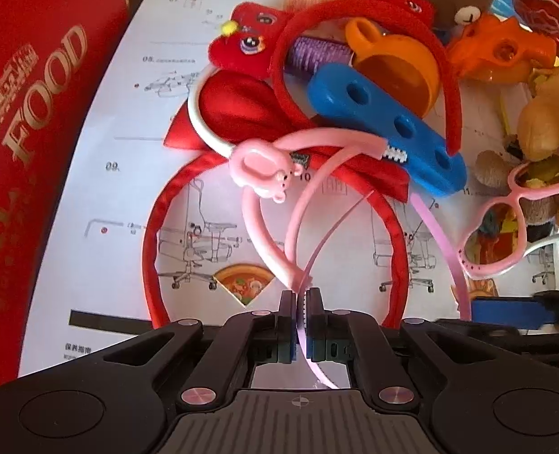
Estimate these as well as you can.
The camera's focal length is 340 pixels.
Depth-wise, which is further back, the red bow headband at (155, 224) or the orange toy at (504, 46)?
The orange toy sits farther back.
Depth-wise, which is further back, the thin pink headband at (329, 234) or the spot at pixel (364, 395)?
The thin pink headband at (329, 234) sits farther back.
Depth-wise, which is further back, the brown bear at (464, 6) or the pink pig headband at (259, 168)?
The brown bear sits farther back.
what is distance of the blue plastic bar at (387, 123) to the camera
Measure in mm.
It's 202 mm away.
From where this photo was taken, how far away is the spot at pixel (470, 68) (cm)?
Its depth is about 23.9 cm.
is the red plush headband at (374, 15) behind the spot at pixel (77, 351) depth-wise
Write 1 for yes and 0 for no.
1
